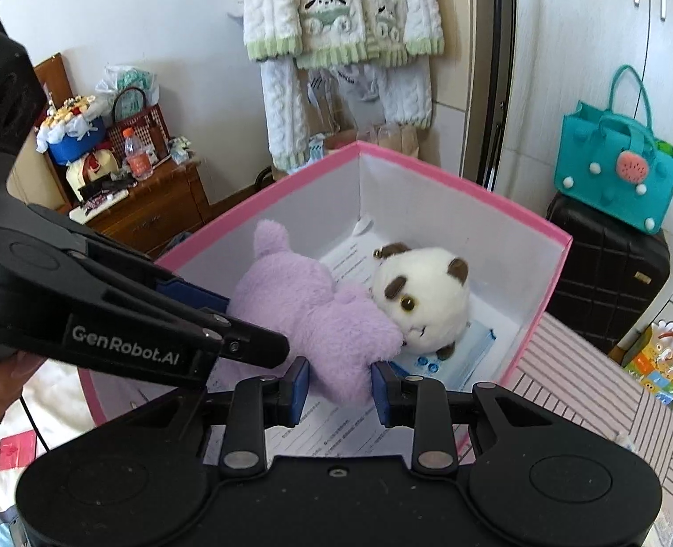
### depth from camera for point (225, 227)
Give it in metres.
0.218 metres

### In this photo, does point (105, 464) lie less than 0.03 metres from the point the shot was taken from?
nope

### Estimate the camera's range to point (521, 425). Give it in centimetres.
7.6 centimetres

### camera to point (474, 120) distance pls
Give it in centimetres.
95.7 centimetres

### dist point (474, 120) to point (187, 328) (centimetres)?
113.8 centimetres

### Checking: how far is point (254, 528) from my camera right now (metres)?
0.042 metres

